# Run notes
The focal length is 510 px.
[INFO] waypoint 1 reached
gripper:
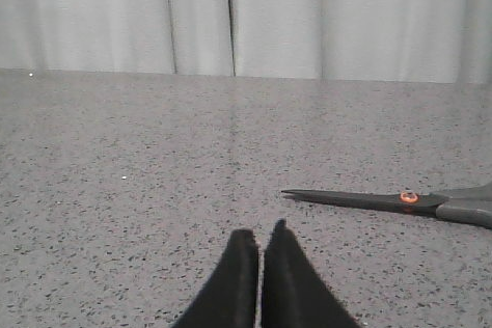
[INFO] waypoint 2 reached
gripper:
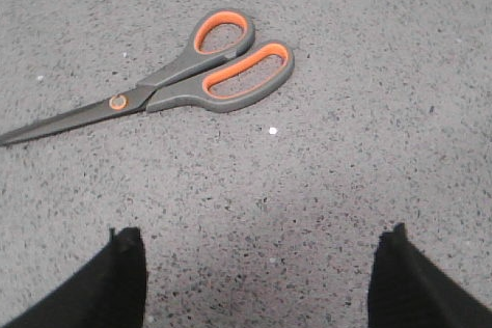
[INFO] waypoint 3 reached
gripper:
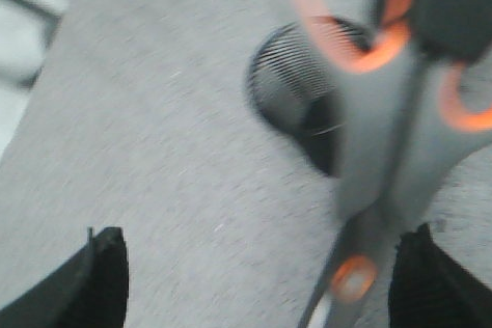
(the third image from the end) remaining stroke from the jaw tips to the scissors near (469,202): 17.9cm
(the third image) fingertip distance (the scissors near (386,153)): 5.2cm
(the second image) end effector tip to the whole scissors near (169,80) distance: 23.5cm
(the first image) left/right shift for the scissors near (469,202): right 13.0cm
